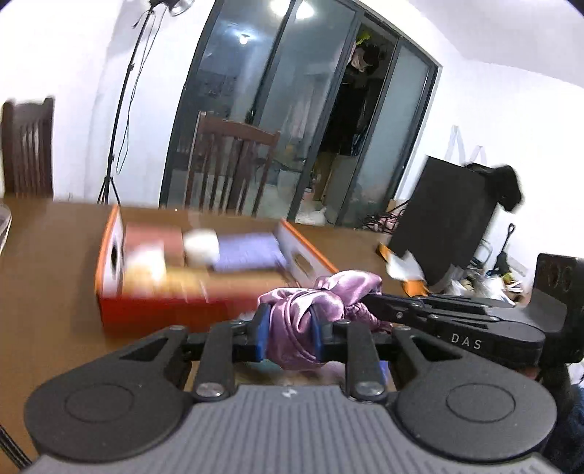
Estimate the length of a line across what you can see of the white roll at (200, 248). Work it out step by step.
Physical span ≈ 5.9 cm
Endpoints: (183, 249), (219, 247)
Span in pixels = sqrt((219 - 183)^2 + (249 - 247)^2) = 36 px
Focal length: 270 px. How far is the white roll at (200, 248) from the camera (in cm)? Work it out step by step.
Distance from the camera = focal length * physical span / span in pixels = 270 * 5.9 / 36 = 44.2 cm
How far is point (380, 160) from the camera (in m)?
2.570
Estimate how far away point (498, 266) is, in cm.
185.3
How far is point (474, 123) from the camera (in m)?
2.208
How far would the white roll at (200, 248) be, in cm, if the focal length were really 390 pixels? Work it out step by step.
Distance from the camera = focal length * physical span / span in pixels = 390 * 5.9 / 36 = 63.9 cm
